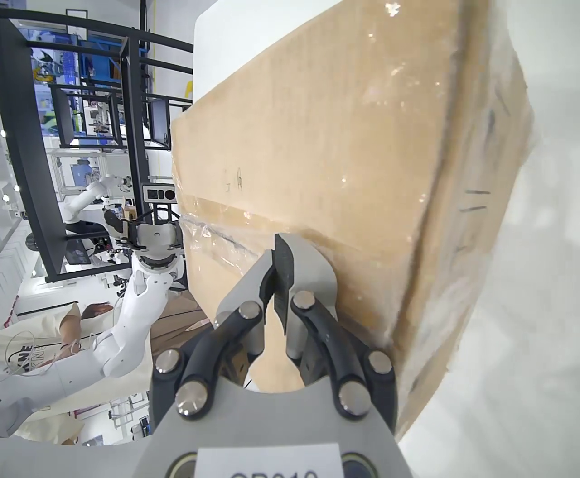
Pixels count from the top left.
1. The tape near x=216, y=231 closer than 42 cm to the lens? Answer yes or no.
Yes
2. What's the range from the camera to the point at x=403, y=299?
9.3 cm
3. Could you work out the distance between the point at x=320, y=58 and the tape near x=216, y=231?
16.9 cm
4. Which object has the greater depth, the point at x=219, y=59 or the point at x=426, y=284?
The point at x=219, y=59
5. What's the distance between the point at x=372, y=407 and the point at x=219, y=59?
64.9 cm
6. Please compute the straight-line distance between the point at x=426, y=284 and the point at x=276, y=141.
11.4 cm
